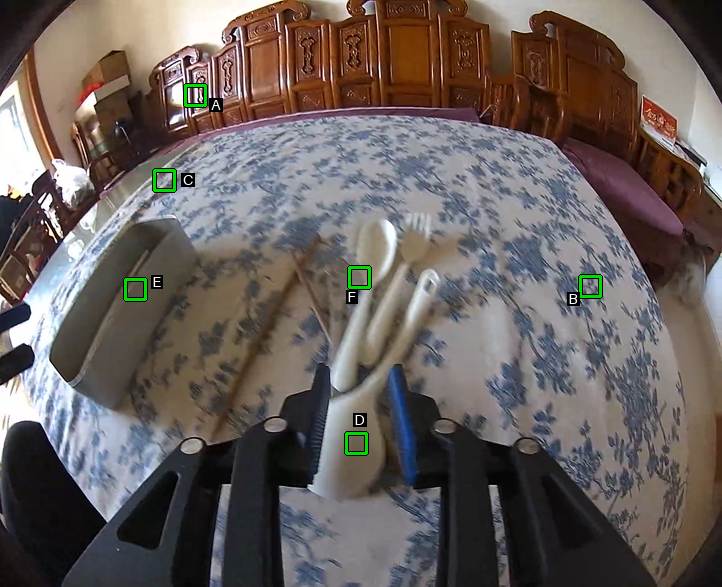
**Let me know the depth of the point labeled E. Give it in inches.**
7.4

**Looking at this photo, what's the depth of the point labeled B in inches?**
7.9

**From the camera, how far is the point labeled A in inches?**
42.0

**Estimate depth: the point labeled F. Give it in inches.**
9.2

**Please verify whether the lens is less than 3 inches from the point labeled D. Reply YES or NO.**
NO

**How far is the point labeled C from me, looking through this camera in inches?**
19.0

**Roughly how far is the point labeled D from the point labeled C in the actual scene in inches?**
26.7

